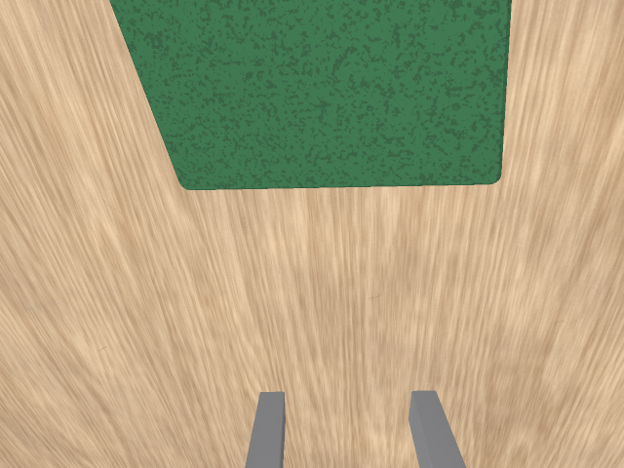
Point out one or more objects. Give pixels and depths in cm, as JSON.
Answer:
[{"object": "sponge", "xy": [324, 90], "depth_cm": 14.4}]

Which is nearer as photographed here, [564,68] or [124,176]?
[564,68]

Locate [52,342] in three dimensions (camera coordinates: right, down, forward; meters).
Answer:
(-0.175, 0.073, 0.330)

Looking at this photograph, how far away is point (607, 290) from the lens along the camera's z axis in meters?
0.196

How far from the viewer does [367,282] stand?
0.225 metres

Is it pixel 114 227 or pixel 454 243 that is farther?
pixel 114 227

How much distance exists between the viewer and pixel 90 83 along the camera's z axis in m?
0.196

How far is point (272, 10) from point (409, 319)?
0.502 ft

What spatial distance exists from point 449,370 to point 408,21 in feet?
0.589

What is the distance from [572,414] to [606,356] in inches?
1.83

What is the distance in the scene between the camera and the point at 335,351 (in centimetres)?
26.1

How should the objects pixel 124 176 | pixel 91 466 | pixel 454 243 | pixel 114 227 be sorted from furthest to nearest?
pixel 91 466 → pixel 114 227 → pixel 124 176 → pixel 454 243

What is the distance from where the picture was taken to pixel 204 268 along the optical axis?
24.7 centimetres

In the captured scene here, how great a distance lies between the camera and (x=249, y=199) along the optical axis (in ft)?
0.697

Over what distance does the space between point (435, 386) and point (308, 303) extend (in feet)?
0.270

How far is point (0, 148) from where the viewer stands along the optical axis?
231mm

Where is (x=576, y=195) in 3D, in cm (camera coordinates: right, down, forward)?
(9.4, -1.4, 17.5)

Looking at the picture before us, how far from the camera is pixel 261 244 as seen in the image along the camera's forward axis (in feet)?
0.744
